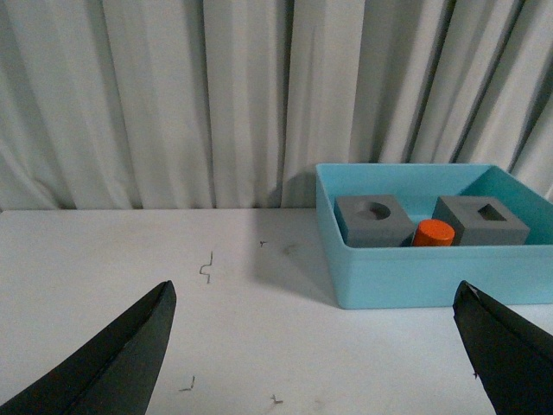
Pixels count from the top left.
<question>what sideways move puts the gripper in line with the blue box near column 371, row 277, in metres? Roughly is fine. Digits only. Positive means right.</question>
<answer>+0.10</answer>
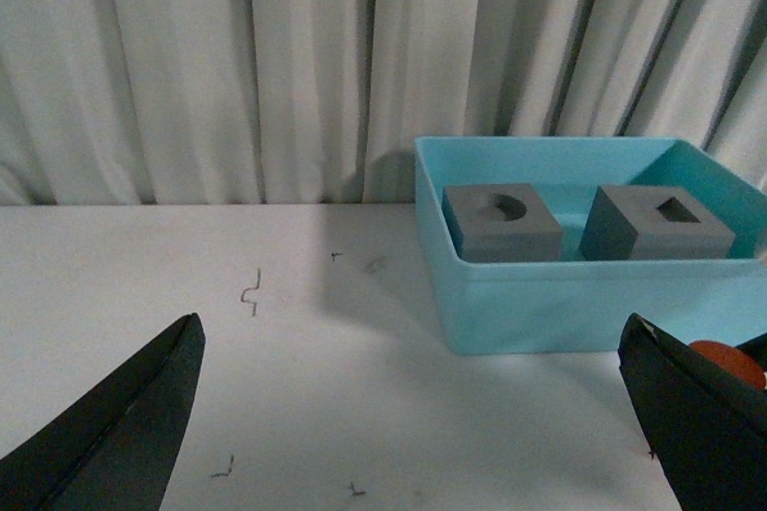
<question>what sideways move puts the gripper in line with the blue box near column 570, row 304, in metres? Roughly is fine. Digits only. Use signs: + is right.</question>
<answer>+0.16</answer>
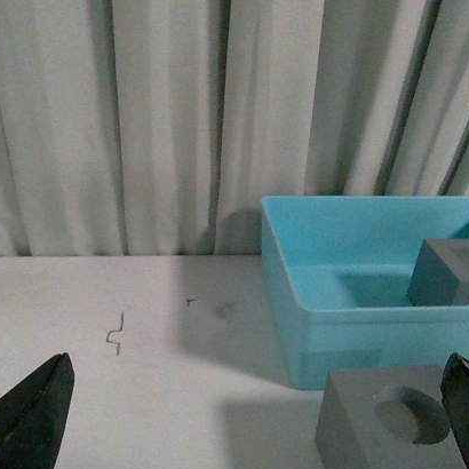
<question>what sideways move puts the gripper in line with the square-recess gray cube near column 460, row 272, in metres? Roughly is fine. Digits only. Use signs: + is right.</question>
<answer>+0.25</answer>
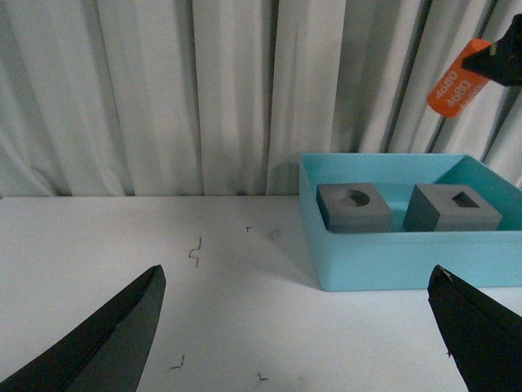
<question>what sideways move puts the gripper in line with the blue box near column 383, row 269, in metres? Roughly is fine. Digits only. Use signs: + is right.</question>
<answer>+0.15</answer>
